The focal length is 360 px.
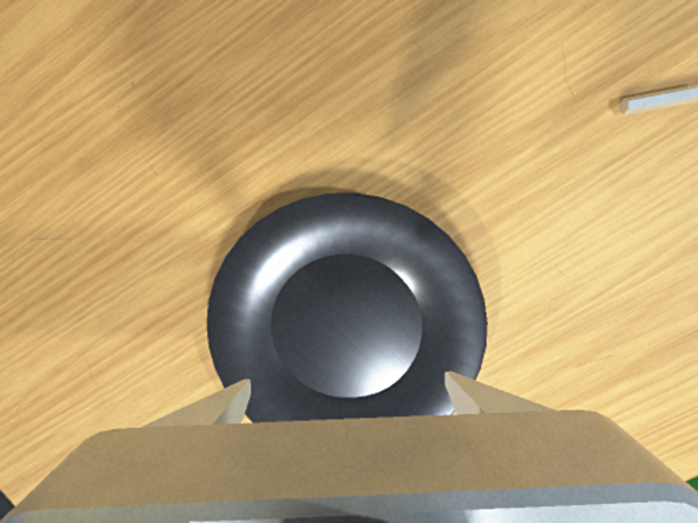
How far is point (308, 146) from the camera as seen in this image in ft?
0.717

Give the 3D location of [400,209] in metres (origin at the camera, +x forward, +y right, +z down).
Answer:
(0.209, 0.029, -0.030)

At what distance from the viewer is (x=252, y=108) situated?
21.6cm

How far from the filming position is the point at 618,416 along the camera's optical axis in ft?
0.802

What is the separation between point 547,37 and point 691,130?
0.329ft

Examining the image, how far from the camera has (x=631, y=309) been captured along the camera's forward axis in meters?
0.230

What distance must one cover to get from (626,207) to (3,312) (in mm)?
410

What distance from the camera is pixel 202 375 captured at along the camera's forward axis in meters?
0.250

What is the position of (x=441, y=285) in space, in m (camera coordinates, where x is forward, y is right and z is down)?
(0.221, 0.056, 0.015)

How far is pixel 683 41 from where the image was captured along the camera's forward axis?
200 mm

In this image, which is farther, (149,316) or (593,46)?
(149,316)

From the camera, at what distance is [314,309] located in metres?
0.234

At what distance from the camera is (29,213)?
23.3 centimetres

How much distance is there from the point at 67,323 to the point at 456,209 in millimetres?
270

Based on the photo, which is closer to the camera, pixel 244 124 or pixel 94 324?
pixel 244 124

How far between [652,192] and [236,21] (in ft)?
0.866
